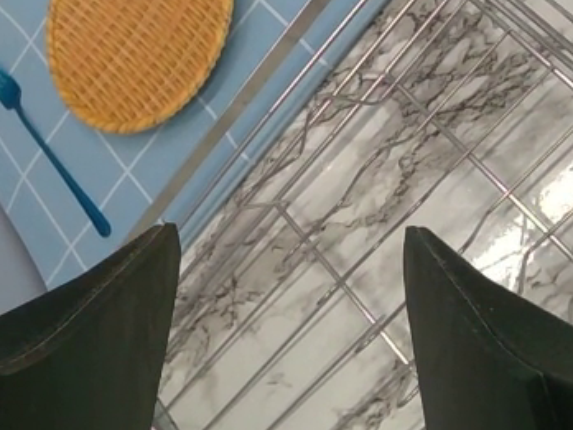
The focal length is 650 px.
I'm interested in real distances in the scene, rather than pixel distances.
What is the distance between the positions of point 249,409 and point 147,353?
32.8cm

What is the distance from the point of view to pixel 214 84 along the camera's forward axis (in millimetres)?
456

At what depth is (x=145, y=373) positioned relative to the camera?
12.6cm

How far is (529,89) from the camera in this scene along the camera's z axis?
1.077 feet

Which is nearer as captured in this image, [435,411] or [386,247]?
[435,411]

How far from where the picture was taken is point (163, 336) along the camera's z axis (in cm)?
13.8

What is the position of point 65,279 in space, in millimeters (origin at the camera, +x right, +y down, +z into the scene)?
(-176, 50, 527)

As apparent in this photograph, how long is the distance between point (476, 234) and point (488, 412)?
0.976 ft

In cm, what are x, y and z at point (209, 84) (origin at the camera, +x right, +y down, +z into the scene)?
(-5.4, -9.3, 45.7)

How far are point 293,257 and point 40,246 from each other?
0.239 m

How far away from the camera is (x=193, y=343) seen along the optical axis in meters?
0.462

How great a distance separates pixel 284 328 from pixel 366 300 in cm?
6.2

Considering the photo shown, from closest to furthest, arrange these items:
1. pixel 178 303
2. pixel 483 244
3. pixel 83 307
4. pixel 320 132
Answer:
1. pixel 83 307
2. pixel 483 244
3. pixel 320 132
4. pixel 178 303

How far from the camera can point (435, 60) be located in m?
0.378

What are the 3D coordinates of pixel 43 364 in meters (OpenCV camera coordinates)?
(-0.029, 0.018, 0.080)

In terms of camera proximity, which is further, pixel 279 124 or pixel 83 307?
pixel 279 124

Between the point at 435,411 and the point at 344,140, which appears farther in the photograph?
the point at 344,140

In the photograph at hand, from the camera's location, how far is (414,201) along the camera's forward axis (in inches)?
15.11

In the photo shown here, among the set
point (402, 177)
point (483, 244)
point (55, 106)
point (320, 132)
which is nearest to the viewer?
point (483, 244)

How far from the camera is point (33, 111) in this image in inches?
21.65

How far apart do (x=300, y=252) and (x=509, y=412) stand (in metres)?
0.352

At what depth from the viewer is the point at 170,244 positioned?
0.472 feet
